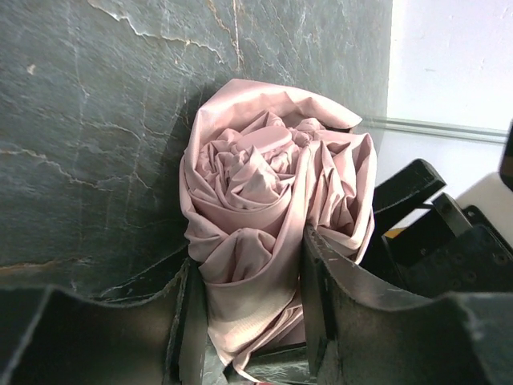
sideways offset the pink fabric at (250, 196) vs gripper
-> Left 0.2 centimetres.
